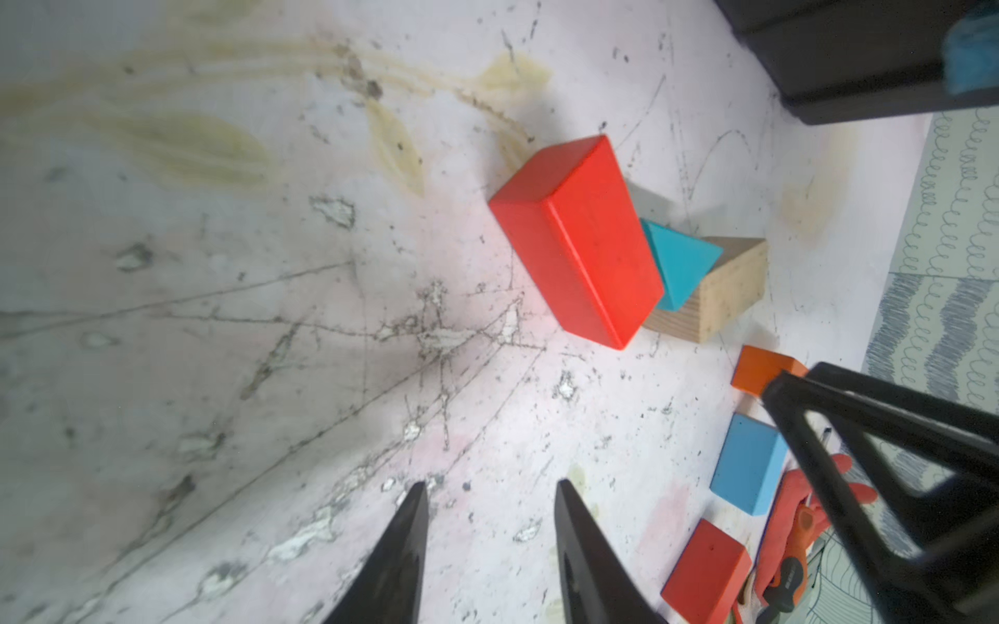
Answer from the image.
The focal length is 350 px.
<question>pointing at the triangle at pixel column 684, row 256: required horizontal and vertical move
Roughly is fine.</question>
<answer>71 mm right and 44 mm up, roughly.</answer>
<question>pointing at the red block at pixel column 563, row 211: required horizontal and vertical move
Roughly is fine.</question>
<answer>19 mm right and 66 mm up, roughly.</answer>
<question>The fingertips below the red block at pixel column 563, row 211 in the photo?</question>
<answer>Yes.</answer>
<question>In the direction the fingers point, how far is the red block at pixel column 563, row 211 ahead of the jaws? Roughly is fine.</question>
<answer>Looks like 32 mm.</answer>
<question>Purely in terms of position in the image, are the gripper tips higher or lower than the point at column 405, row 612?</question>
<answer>In the image, the gripper tips appear higher than the point at column 405, row 612.</answer>
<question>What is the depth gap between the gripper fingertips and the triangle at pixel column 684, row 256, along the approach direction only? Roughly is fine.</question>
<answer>61 mm or so.</answer>
